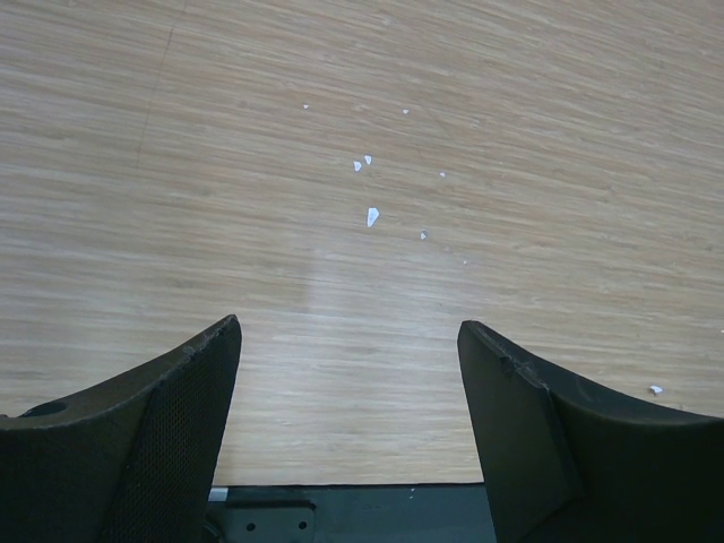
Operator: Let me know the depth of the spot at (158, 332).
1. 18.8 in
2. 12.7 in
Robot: 2
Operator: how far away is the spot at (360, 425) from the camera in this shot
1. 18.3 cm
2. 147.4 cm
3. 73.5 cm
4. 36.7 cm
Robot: 4
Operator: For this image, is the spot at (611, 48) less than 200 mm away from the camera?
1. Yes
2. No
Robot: 2
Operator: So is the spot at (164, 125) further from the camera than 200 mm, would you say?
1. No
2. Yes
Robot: 2
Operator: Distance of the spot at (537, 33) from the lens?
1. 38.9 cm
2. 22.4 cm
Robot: 1
